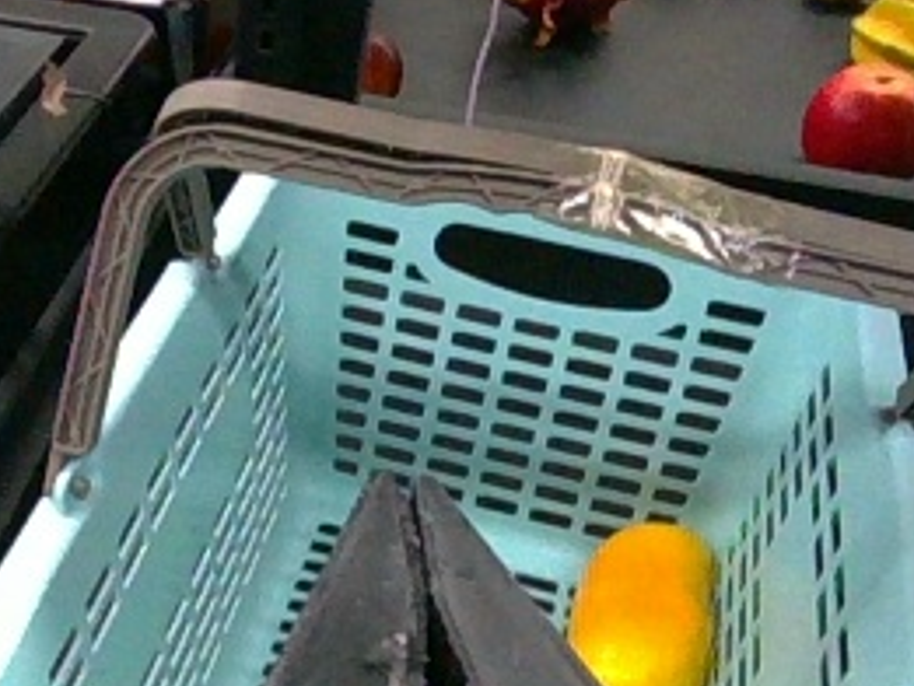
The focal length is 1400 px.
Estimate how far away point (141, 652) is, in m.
0.52
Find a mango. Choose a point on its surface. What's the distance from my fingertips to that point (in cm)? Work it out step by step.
Where the fingertips would meet: at (374, 543), depth ≈ 10.2 cm
Mango: at (646, 617), depth ≈ 61.1 cm
Forward = object depth - fingertip depth = 61.1 - 10.2 = 50.9 cm
Right of the fingertips ≈ 16.4 cm
Down from the fingertips ≈ 14.0 cm
Total distance = √(forward² + right² + down²) = √(50.9² + 16.4² + 14.0²) = 55.3 cm
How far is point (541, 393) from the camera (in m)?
0.67
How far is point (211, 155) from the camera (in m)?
0.44
